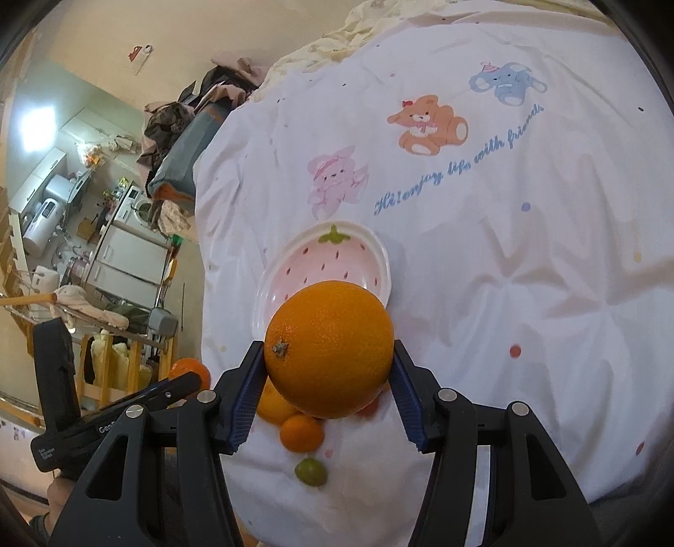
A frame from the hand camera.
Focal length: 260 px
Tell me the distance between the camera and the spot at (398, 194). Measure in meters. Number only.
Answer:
0.291
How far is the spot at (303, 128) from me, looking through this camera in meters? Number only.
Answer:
0.490
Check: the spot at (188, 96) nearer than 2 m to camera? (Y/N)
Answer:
Y
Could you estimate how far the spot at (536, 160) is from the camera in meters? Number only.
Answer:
0.180
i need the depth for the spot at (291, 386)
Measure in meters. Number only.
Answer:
0.093
